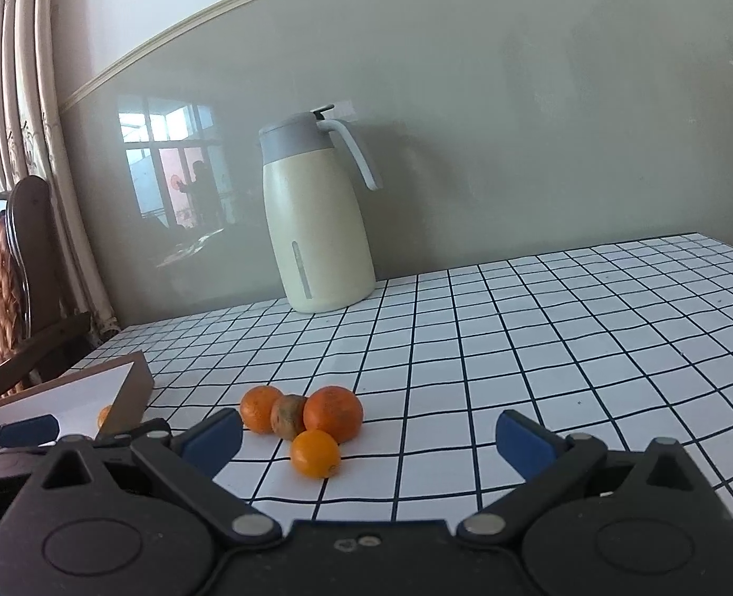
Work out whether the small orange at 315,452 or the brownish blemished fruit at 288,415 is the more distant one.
brownish blemished fruit
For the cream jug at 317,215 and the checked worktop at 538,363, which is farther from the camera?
cream jug
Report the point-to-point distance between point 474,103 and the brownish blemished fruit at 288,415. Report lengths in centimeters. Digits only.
52.1
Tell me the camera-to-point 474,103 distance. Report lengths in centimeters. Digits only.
54.0
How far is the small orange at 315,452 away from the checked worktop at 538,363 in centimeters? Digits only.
19.3
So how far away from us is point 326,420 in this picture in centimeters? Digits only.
25.3
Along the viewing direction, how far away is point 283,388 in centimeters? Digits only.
36.3
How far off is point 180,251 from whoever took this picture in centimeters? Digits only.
69.6
